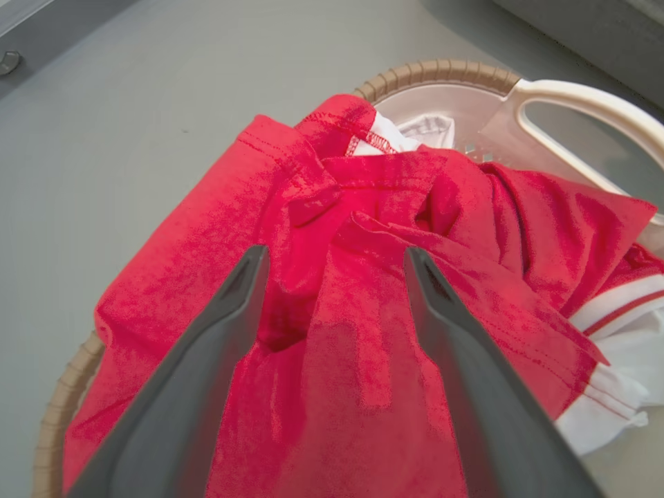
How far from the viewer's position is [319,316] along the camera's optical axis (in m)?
0.145

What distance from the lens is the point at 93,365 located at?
0.129m

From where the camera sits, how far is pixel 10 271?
298mm

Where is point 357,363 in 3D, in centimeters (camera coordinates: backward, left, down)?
(-13.5, -1.1, 4.5)

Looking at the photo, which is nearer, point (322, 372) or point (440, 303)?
point (440, 303)

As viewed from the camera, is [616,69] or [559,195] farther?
[616,69]

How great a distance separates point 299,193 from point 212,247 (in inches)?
1.84

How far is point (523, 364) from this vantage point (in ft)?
0.475

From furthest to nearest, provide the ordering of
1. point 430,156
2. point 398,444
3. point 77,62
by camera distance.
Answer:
point 77,62 > point 430,156 > point 398,444

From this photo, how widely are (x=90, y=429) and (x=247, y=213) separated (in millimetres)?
102

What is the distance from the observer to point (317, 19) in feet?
1.230

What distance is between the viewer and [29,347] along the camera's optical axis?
28.2 cm

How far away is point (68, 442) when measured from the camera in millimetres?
119

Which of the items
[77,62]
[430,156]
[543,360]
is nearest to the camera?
[543,360]

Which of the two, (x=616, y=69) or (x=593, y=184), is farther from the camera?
(x=616, y=69)

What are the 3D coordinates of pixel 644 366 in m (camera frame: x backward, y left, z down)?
(-0.159, -0.151, 0.057)

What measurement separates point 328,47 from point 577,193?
0.996ft

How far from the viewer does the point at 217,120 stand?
0.340m

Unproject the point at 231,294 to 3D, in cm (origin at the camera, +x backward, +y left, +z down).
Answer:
(-8.7, 2.5, 1.1)

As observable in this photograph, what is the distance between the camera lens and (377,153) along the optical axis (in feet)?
0.599

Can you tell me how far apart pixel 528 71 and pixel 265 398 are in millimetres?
415

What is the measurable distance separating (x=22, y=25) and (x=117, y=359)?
0.412 m

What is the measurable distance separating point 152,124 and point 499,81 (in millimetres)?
320
